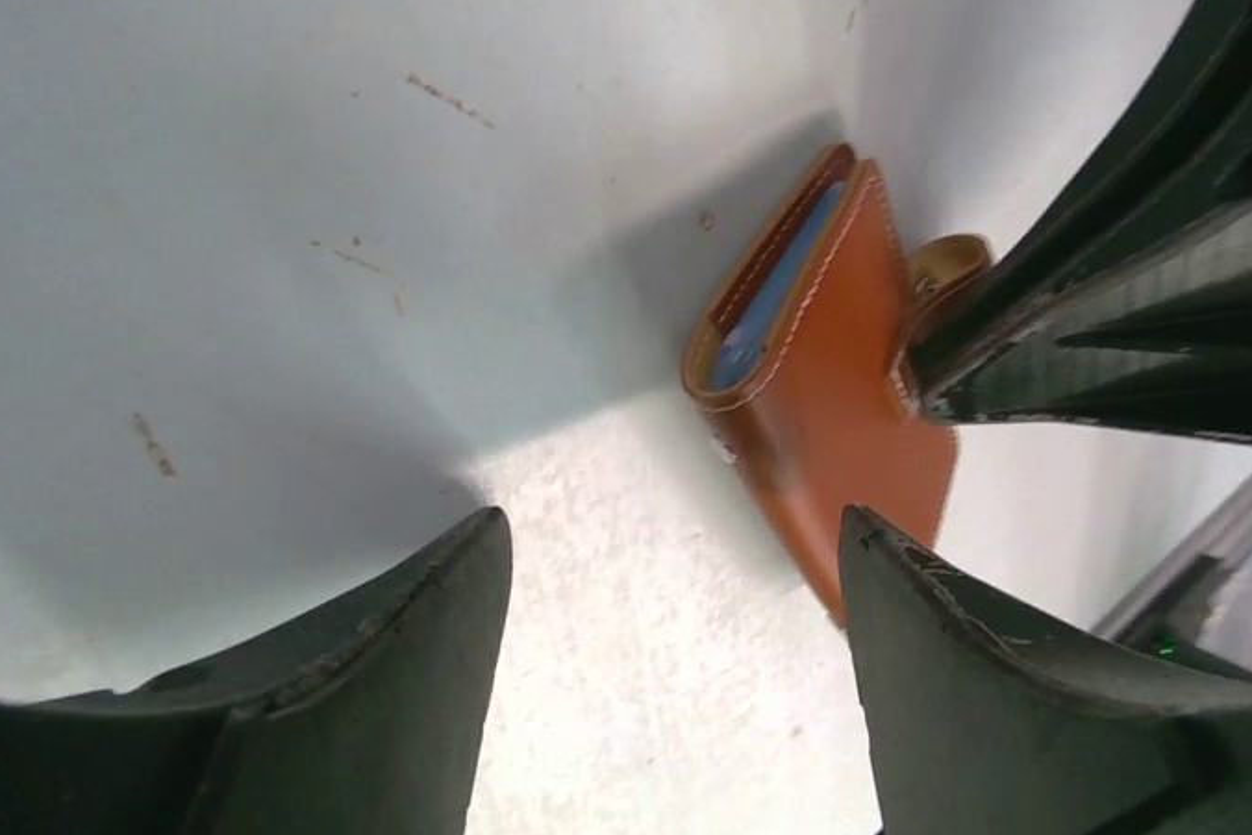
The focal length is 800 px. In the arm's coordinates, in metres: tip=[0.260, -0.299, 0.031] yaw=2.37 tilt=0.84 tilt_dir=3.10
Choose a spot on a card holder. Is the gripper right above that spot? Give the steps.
Card holder: pixel (799, 380)
Where the gripper would land: (601, 484)
Error right in the picture ≈ 0.029 m
Error up in the picture ≈ 0.024 m
Picture right, in the arm's axes = (cos(yaw), sin(yaw)) = (cos(2.37), sin(2.37)) = (-0.717, 0.697)
Picture up, in the arm's axes = (-sin(yaw), cos(yaw)) = (-0.697, -0.717)
Move = error right · picture right + error up · picture up = 0.029 · (-0.717, 0.697) + 0.024 · (-0.697, -0.717) = (-0.038, 0.003) m
New position = tip + move = (0.260, -0.299) + (-0.038, 0.003) = (0.222, -0.296) m
Length of the move = √((-0.038)² + 0.003²) = 0.038 m
Lined up (within 0.02 m)? 0.038 ≥ 0.02, so no
